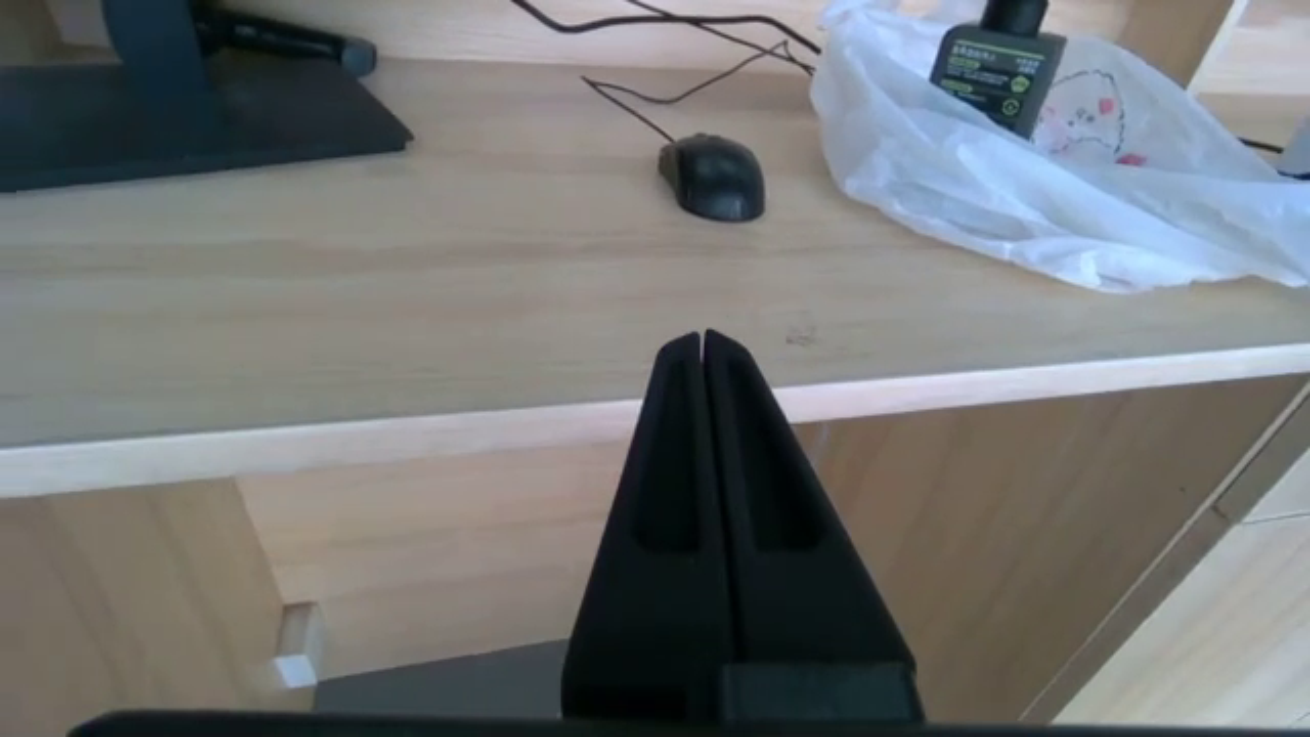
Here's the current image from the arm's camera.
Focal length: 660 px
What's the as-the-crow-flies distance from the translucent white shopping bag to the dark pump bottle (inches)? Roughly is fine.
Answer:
4 inches
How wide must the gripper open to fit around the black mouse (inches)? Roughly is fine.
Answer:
2 inches
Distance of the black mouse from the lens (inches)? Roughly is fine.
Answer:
15 inches
